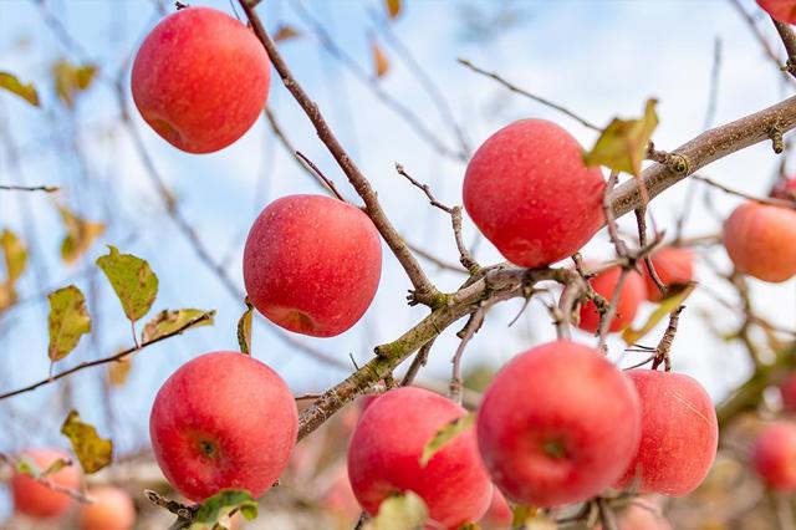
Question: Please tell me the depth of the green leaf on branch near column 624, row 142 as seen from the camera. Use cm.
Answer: The green leaf on branch near column 624, row 142 sits about 67.4 centimetres away.

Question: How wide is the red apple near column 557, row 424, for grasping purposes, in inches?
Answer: I'd estimate 3.0 inches.

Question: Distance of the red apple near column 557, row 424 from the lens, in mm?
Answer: It's roughly 607 millimetres from the lens.

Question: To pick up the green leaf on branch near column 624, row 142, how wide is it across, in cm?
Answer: 2.9 centimetres wide.

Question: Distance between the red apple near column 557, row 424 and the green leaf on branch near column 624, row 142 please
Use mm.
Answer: Somewhere around 155 millimetres.

